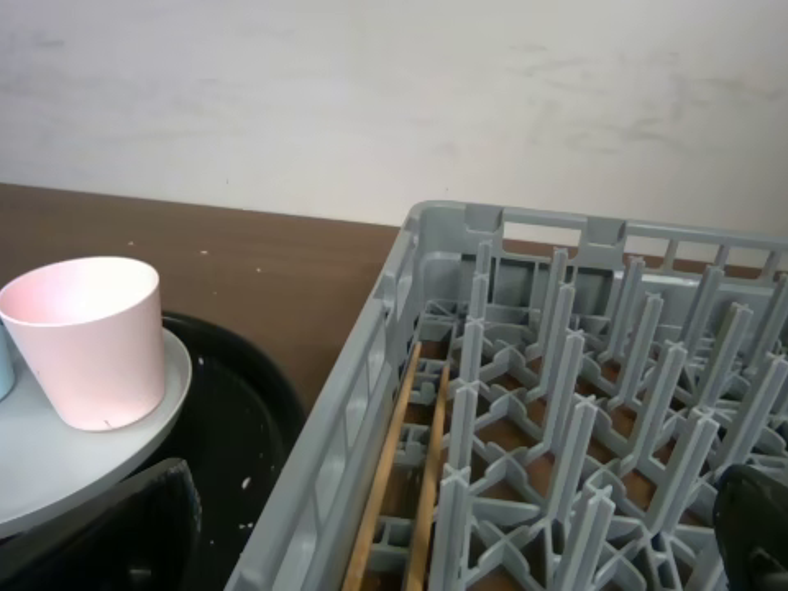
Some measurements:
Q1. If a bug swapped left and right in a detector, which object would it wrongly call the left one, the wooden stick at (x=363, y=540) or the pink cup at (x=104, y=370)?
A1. the wooden stick

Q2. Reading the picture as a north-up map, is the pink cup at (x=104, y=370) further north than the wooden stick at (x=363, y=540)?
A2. yes

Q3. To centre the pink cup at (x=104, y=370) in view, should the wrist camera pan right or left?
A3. left

